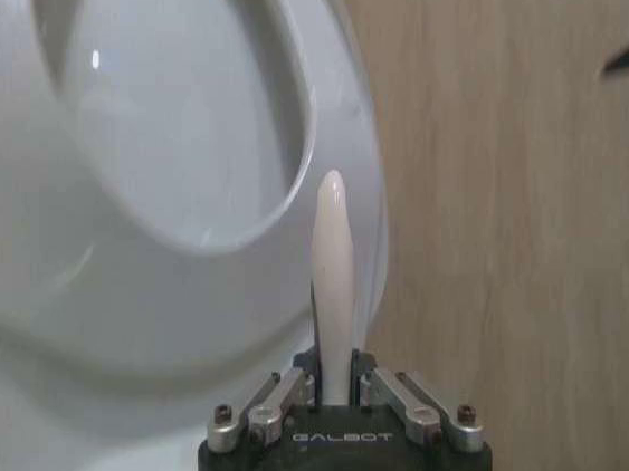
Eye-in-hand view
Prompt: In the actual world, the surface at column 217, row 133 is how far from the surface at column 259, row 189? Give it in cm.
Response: Roughly 6 centimetres

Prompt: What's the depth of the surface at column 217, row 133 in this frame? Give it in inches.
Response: Roughly 14 inches

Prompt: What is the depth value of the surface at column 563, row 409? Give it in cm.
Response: Roughly 48 centimetres

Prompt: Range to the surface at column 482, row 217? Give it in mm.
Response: Roughly 594 millimetres

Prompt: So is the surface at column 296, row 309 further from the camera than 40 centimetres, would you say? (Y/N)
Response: N

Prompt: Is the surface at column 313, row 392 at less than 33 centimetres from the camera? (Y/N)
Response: Y

